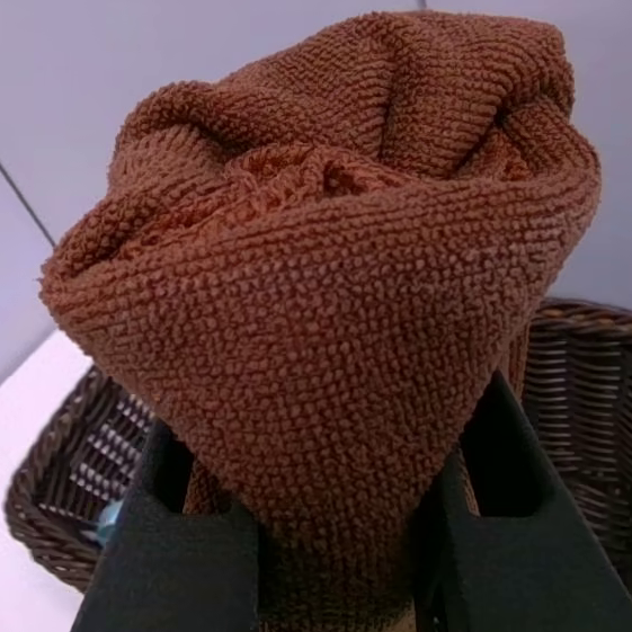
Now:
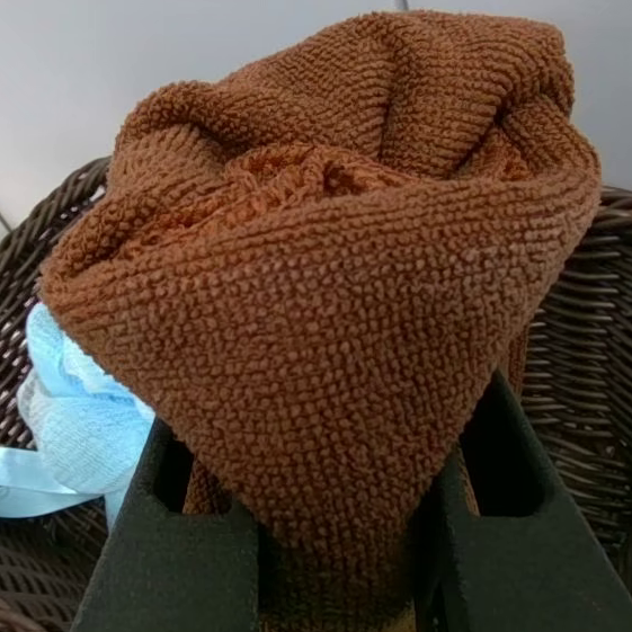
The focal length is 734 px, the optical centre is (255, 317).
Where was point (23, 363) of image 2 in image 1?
[145, 424]
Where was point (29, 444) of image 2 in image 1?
hidden
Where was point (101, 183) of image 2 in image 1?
hidden
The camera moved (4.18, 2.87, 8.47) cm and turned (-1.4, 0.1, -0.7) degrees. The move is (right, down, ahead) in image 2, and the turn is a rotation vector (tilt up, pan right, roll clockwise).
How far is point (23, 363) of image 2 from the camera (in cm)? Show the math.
In image 1: (145, 424)
Lens distortion: small
With the camera's turn undone = (145, 424) rotated by (1.4, -0.1, 0.7) degrees = (143, 404)
Parallax in x = 143 − 23 = 120 px
Pixels from centre = 143 − 255 = -112 px
Depth = (focal length × move right − pixels from centre × move ahead) / parallax = (734 × 4.18 − (-112) × 8.47) / 120 = (3068.12 − (-948.64)) / 120 = 4016.76 / 120 = 33.5 cm
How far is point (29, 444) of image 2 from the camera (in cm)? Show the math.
In image 1: hidden, so can't triangulate
Depth ≈ 33.0 cm
